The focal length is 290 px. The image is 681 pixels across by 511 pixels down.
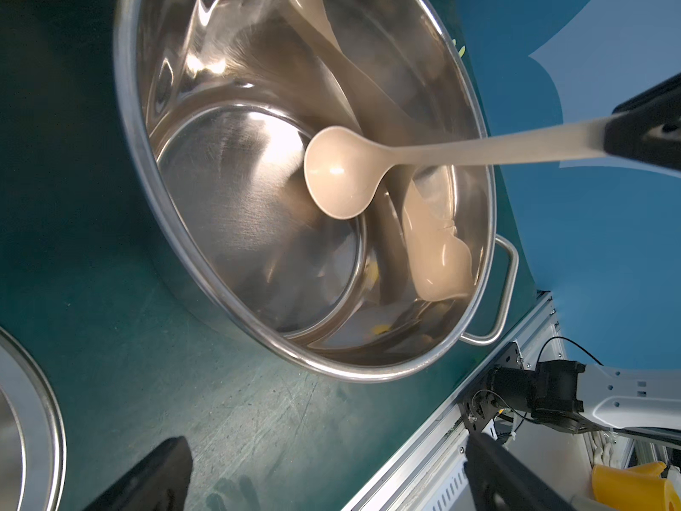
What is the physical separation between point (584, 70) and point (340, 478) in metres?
0.710

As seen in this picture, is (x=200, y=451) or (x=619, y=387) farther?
(x=619, y=387)

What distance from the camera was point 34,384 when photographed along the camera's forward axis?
0.600ft

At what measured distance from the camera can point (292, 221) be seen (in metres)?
0.320

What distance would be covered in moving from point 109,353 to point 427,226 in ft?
0.980

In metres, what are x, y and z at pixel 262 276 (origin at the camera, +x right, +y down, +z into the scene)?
(-0.081, 0.021, 0.291)

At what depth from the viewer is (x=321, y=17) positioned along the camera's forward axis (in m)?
0.229

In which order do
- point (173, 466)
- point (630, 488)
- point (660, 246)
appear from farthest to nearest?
1. point (630, 488)
2. point (660, 246)
3. point (173, 466)

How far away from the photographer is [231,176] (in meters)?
0.286

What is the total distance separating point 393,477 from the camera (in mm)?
357

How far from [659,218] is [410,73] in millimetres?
553

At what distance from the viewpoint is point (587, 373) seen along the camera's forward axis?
0.378m

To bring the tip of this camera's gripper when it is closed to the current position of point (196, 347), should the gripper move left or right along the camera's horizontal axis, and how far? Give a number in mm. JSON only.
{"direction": "left", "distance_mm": 126}

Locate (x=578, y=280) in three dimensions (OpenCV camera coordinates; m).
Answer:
(0.502, 0.051, 0.626)

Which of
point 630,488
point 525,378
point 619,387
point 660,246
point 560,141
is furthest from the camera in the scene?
point 630,488

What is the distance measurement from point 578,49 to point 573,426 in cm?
56.7

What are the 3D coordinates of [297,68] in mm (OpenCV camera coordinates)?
(-41, -163, 275)

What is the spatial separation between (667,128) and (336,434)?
0.340 metres

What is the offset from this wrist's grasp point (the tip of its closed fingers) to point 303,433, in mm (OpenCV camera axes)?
(-36, 123, 204)

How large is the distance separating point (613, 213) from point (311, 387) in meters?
0.623

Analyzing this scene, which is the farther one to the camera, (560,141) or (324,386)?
(324,386)

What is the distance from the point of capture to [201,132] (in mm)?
273

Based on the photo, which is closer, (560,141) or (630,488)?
(560,141)

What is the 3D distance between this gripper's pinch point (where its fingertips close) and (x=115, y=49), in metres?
0.146

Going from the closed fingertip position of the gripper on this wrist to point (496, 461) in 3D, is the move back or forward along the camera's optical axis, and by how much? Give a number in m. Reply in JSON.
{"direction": "back", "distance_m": 0.018}

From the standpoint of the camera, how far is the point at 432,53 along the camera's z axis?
23.5cm

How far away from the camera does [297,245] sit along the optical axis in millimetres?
319
